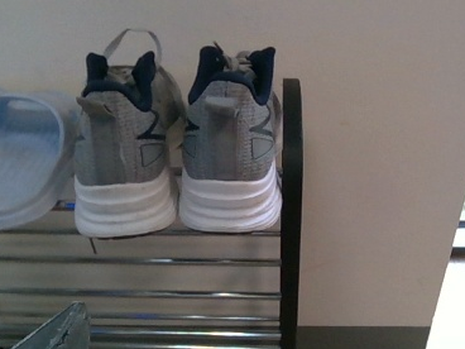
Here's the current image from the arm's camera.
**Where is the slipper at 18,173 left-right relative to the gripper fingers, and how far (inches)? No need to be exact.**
Roughly 8 inches to the left for the slipper at 18,173.

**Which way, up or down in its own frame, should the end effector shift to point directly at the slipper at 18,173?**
In the gripper's frame, pointing straight at the slipper at 18,173 requires the gripper to move down.

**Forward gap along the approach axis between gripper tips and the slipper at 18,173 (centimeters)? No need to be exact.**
I'd say 29 centimeters.

